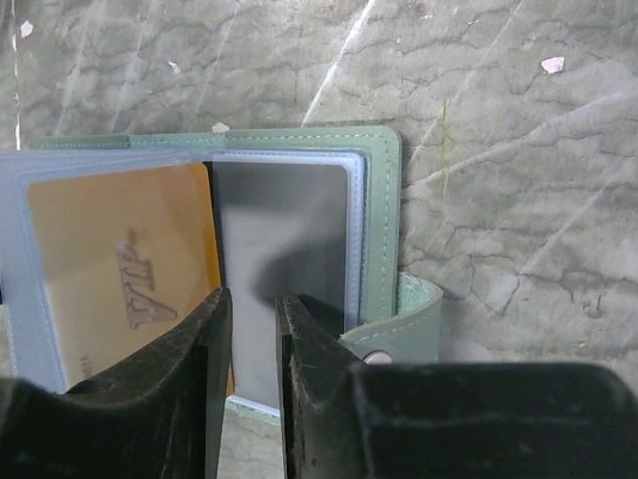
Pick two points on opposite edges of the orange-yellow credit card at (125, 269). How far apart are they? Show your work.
Actual size ≈ 5.6 cm
Edge pixels: (46, 285), (217, 251)
Apparent size = √((217 - 46)² + (285 - 251)²) = 174 px
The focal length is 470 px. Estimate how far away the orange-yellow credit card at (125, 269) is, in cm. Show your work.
Depth = focal length × actual size / apparent size = 470 × 5.6 / 174 = 15.1 cm
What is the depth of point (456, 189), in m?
0.126
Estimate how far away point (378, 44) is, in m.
0.129
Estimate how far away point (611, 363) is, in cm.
11.5
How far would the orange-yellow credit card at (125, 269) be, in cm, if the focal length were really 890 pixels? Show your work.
Depth = focal length × actual size / apparent size = 890 × 5.6 / 174 = 28.6 cm
